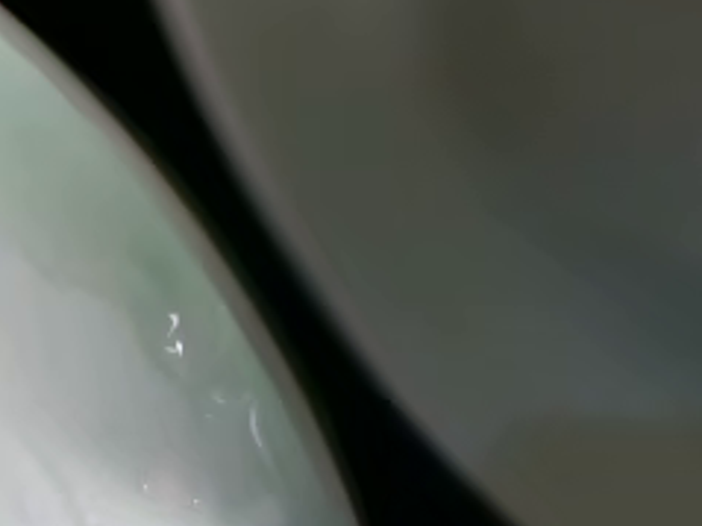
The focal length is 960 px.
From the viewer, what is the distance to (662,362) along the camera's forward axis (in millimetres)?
87

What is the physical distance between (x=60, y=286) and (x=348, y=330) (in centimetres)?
3.1

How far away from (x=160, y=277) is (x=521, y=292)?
1.40 inches

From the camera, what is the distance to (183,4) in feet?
0.289

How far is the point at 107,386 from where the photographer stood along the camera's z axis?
100 millimetres

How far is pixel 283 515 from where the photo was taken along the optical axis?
0.097m

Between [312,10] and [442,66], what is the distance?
1.2 cm

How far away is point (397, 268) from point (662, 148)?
0.084ft

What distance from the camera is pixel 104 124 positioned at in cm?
9.3

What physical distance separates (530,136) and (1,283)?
0.057 m

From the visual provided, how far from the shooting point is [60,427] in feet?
0.340

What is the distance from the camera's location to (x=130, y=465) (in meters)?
0.102

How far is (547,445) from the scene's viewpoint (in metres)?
0.089

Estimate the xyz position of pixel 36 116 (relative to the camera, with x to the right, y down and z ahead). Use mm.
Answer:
(-30, -14, 96)

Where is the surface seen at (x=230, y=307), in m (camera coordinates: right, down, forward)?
(-0.012, 0.004, 0.094)

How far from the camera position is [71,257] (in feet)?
0.323

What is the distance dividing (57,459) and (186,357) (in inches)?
0.85

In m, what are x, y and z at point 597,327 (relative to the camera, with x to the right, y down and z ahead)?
(0.023, 0.006, 0.088)
